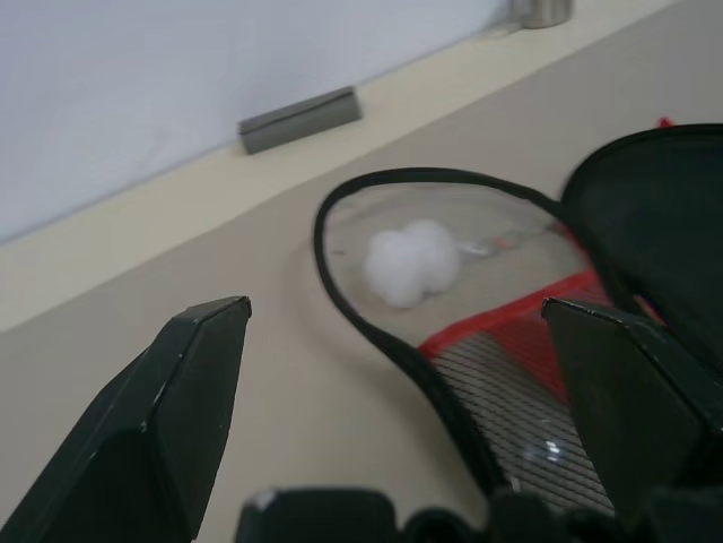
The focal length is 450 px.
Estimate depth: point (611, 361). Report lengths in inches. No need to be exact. 3
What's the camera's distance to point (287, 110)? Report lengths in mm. 557
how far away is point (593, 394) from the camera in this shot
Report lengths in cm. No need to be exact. 8
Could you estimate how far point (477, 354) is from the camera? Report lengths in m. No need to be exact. 0.22
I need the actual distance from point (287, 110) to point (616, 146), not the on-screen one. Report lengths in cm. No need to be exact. 38
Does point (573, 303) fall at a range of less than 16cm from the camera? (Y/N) Y
